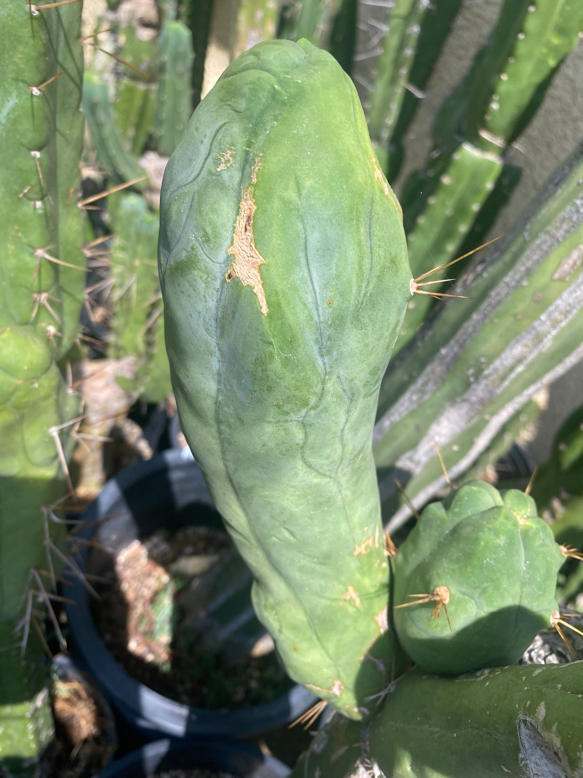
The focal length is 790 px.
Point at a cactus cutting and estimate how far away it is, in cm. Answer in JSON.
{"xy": [290, 349], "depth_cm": 21.5}
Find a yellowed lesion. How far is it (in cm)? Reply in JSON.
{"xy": [246, 252], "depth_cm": 20.6}
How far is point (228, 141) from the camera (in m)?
0.206
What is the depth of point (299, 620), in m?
0.285
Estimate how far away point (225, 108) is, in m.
0.209
